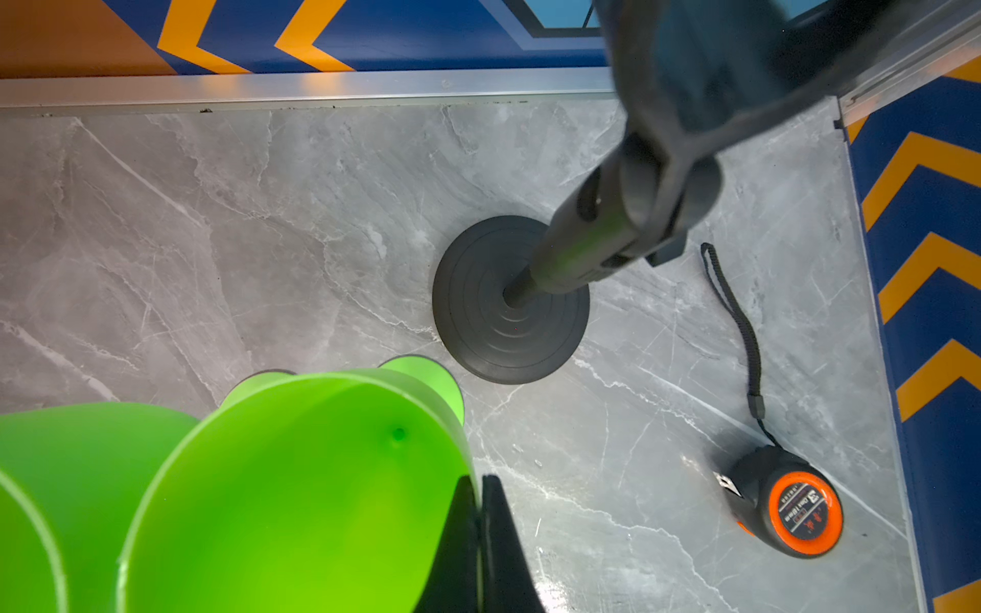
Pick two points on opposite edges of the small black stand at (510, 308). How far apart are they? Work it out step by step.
Real span ≈ 10.9 cm
Edge pixels: (461, 234), (553, 371)
Span in the image = sqrt((553 - 461)^2 + (371 - 234)^2) = 165 px
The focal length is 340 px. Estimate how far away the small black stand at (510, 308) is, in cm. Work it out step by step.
Depth = focal length * real span / span in the image = 340 * 10.9 / 165 = 22.5 cm
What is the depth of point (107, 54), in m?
0.25
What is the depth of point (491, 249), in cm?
23.8
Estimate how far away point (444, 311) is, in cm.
23.6
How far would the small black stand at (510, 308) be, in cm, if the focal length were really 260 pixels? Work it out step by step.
Depth = focal length * real span / span in the image = 260 * 10.9 / 165 = 17.2 cm
